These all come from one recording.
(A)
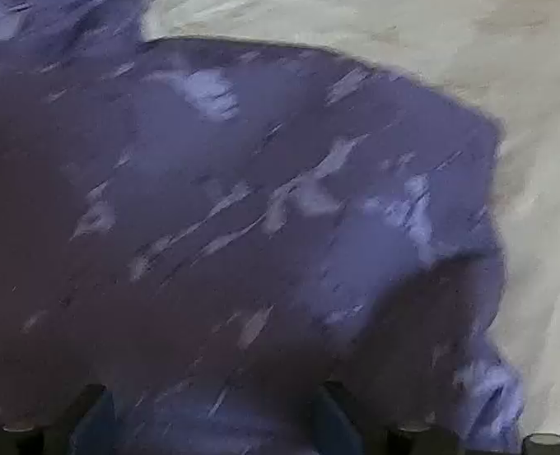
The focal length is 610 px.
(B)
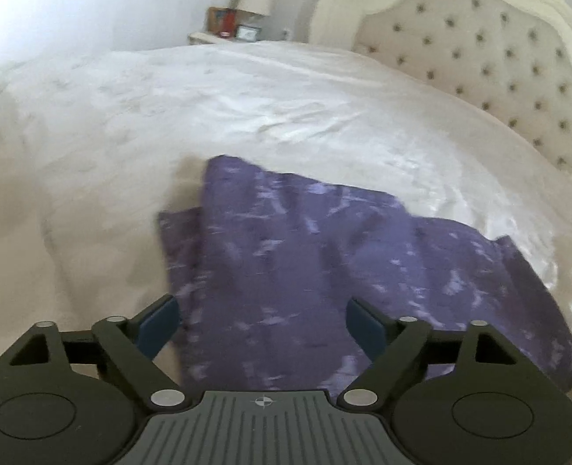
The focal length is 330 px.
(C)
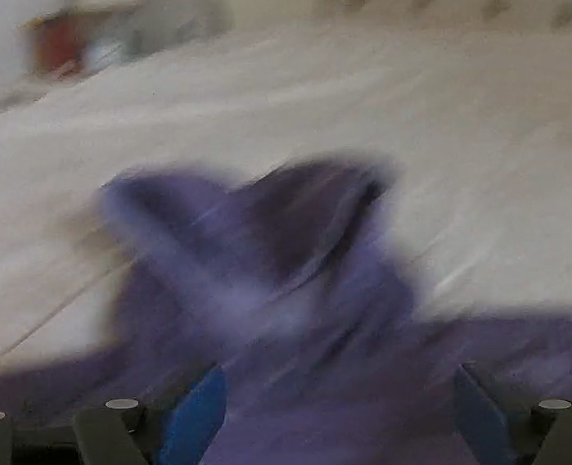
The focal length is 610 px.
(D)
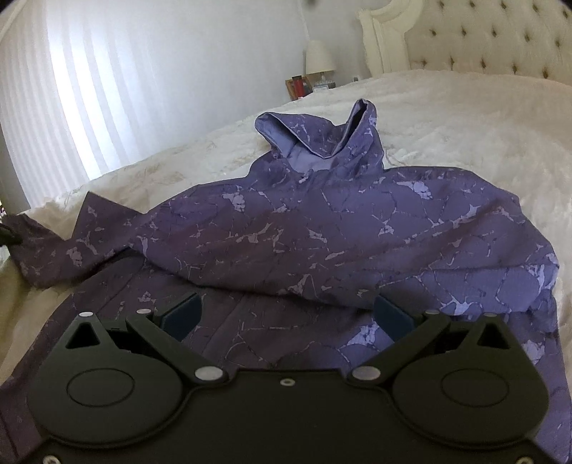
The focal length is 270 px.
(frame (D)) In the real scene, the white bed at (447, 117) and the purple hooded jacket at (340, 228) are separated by 451 mm, point to point.
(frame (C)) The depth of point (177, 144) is 696 mm.
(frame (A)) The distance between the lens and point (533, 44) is 339 mm.
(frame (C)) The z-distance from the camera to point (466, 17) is 1233 mm.
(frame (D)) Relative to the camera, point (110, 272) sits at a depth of 247 mm.
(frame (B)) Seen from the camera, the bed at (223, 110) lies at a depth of 485 mm.
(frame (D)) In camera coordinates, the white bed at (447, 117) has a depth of 458 mm.
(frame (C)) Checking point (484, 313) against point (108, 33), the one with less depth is point (484, 313).
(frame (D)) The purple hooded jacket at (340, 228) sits 225 mm from the camera.
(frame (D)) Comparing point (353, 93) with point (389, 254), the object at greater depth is point (353, 93).
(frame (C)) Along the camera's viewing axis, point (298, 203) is 419 mm out.
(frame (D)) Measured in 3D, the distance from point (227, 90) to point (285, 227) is 1355 mm.
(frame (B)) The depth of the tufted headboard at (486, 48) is 1132 mm.
